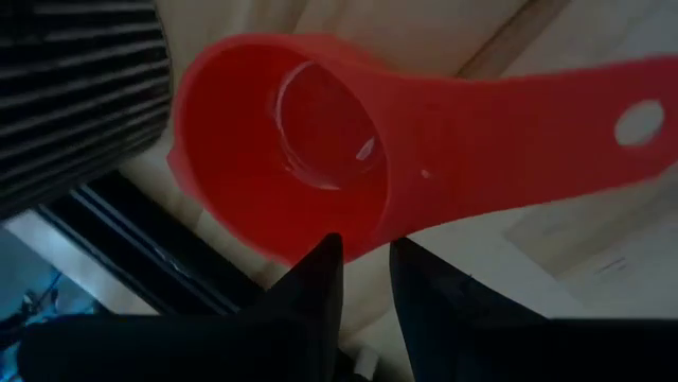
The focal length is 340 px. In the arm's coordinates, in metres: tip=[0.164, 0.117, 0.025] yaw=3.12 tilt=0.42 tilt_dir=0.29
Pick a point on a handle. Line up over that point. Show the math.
Handle: at (594, 118)
Going straight down, the gripper lands at: (406, 194)
Offset right in the image: about 0.056 m
Offset up in the image: about 0.040 m
Image right, in the arm's axes = (cos(yaw), sin(yaw)) = (cos(3.12), sin(3.12)) = (-1.000, 0.022)
Image up, in the arm's axes = (-sin(yaw), cos(yaw)) = (-0.022, -1.000)
Move = offset right * image right + offset up * image up = 0.056 * (-1.000, 0.022) + 0.040 * (-0.022, -1.000) = (-0.057, -0.039) m
Goal = tip + move = (0.164, 0.117) + (-0.057, -0.039) = (0.107, 0.078) m
Length of the move = sqrt((-0.057)^2 + (-0.039)^2) = 0.069 m
Lined up to begin with (within 0.02 m)? 0.069 >= 0.02, so no
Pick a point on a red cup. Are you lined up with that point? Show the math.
Red cup: at (307, 159)
Going straight down, the gripper lands at: (406, 194)
Offset right in the image: about -0.040 m
Offset up in the image: about 0.013 m
Image right, in the arm's axes = (cos(yaw), sin(yaw)) = (cos(3.12), sin(3.12)) = (-1.000, 0.022)
Image up, in the arm's axes = (-sin(yaw), cos(yaw)) = (-0.022, -1.000)
Move = offset right * image right + offset up * image up = -0.040 * (-1.000, 0.022) + 0.013 * (-0.022, -1.000) = (0.040, -0.014) m
Goal = tip + move = (0.164, 0.117) + (0.040, -0.014) = (0.204, 0.103) m
Length of the move = sqrt(0.040^2 + (-0.014)^2) = 0.042 m
Lined up (within 0.02 m)? 0.042 >= 0.02, so no
